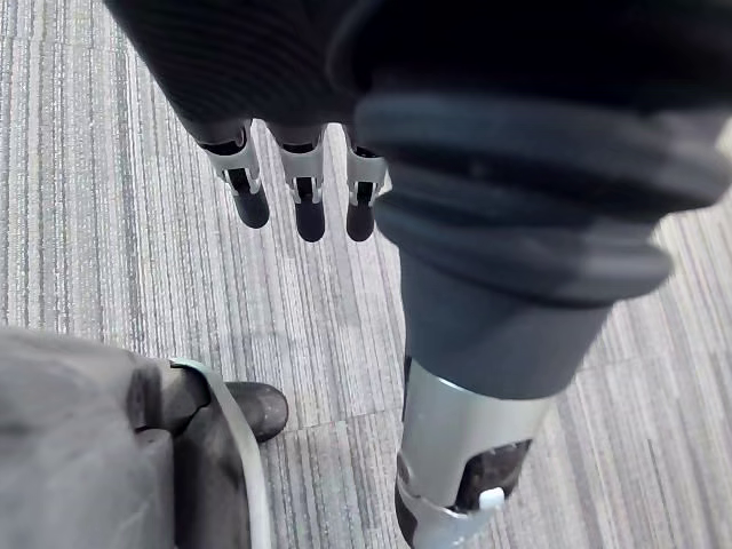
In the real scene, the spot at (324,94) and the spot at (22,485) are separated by 0.124 meters, point to point.
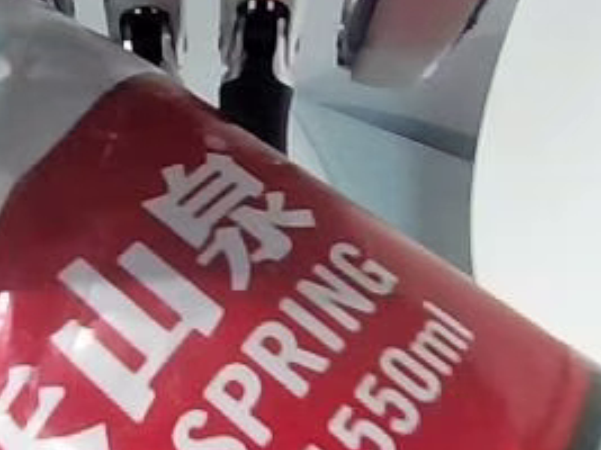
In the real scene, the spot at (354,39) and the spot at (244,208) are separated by 0.041 meters, point to point.
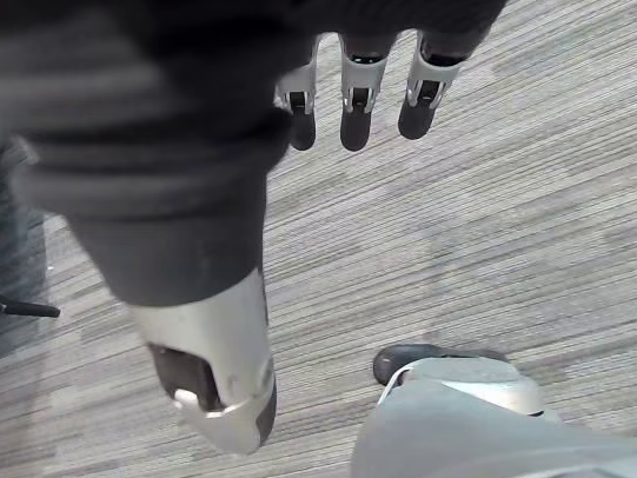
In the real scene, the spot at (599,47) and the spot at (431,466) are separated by 0.680 meters, point to point.
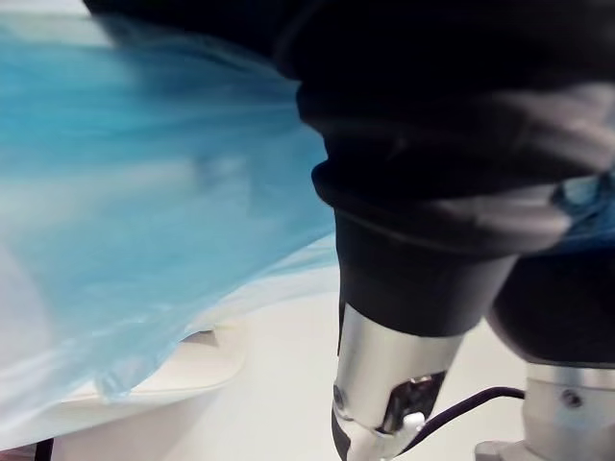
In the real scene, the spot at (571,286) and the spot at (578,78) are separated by 0.229 meters, point to point.
